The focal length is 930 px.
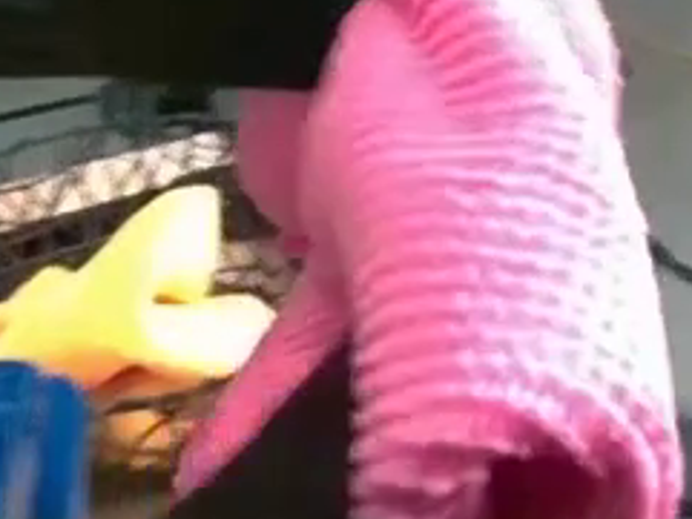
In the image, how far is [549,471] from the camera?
6.8 cm

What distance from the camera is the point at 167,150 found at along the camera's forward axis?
2.571 ft

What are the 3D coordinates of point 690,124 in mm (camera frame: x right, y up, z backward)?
(1089, 426, -2881)

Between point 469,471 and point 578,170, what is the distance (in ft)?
0.084

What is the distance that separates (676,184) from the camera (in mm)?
2575

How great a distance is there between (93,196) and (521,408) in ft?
2.251

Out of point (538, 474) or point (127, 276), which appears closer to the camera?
point (538, 474)

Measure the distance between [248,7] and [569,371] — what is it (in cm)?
5.3

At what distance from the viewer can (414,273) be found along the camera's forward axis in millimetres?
73

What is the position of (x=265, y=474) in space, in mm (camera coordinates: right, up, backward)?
(-6, -15, -67)

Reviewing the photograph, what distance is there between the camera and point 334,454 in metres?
0.069

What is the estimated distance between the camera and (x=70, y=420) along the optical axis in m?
0.195

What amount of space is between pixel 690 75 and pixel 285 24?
3.395m

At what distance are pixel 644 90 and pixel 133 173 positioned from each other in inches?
105.75

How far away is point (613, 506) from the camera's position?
0.066 metres

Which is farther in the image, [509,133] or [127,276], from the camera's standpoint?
[127,276]

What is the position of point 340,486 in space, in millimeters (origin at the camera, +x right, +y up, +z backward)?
(0, -15, -66)

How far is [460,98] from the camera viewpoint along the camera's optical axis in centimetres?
8.0

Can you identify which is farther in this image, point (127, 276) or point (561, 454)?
point (127, 276)

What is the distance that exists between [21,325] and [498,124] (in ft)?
1.417

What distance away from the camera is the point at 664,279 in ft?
7.162
